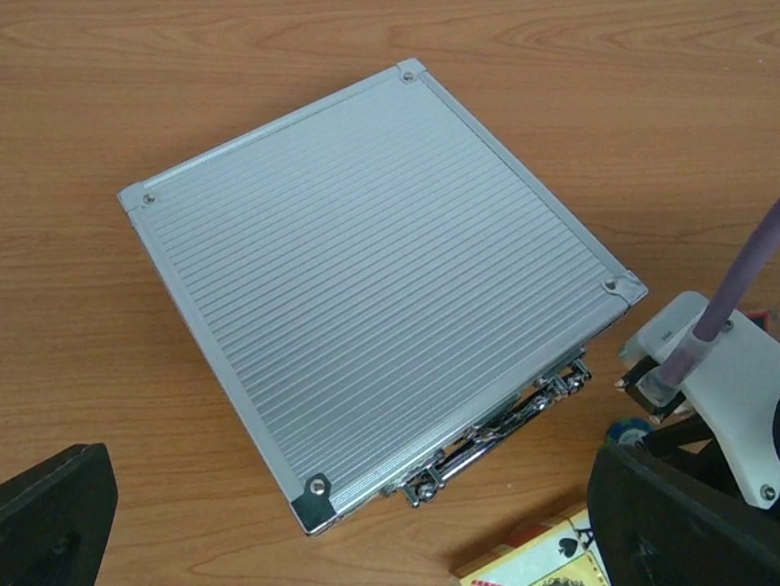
Am I to the right of the closed silver ribbed aluminium case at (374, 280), meaning I should slide left? Reply YES or NO.
=> NO
How much does the wrist need to advance for the fingertips to be even with the closed silver ribbed aluminium case, in centimetres?
=> approximately 16.5 cm
